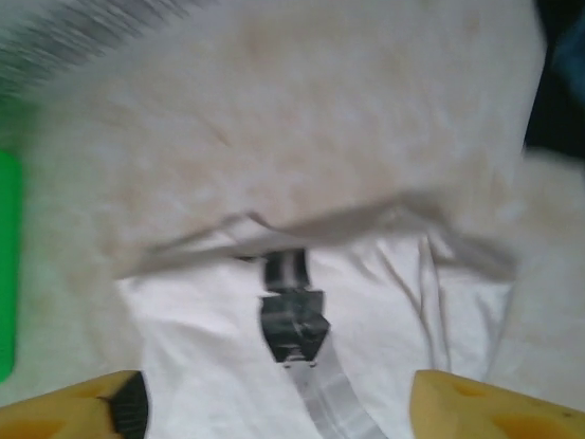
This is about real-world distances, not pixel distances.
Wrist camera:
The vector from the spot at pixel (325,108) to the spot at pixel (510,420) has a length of 29.9 cm.
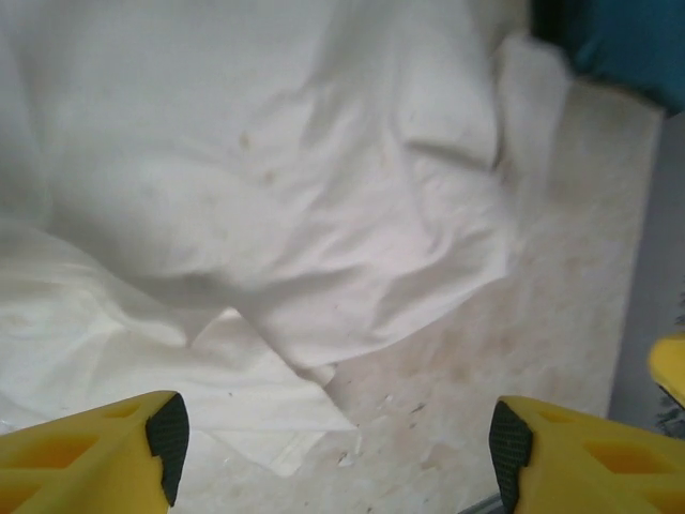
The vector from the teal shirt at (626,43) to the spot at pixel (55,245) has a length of 44.8 cm.
